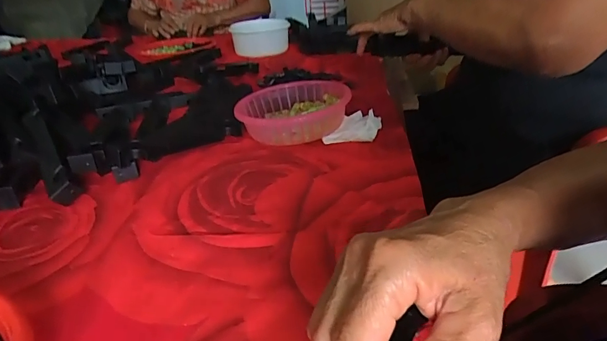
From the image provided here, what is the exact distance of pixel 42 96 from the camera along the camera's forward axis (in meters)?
0.603

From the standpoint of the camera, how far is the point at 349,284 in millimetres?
207

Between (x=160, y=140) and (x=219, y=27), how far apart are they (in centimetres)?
90.4

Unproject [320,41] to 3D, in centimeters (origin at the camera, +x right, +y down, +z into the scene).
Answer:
(4.4, -32.3, 104.7)

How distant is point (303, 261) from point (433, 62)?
1.698 feet

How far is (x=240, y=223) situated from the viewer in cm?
43.2

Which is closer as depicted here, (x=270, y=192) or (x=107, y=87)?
(x=270, y=192)

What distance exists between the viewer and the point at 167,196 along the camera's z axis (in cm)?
49.0

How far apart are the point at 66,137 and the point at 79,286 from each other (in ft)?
0.998

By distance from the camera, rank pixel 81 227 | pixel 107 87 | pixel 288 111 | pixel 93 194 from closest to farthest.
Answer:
pixel 81 227
pixel 93 194
pixel 288 111
pixel 107 87

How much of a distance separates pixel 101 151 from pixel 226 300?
0.292 meters

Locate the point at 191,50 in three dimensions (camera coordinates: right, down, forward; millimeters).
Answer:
(-291, -311, 1080)

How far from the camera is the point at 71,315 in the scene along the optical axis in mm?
331

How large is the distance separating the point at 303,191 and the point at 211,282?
0.516ft

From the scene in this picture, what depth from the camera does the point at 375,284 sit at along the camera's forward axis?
190 mm

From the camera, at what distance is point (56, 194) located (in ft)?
1.554

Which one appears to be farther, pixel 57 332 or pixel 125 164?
pixel 125 164

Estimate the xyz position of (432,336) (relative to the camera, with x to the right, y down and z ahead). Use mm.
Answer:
(59, 76, 190)

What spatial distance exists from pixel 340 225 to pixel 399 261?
0.223 m

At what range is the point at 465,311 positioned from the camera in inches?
7.58

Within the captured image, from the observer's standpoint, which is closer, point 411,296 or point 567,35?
point 411,296

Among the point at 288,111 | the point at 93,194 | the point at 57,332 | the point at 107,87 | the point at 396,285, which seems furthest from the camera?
the point at 107,87

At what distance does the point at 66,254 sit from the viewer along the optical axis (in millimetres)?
399
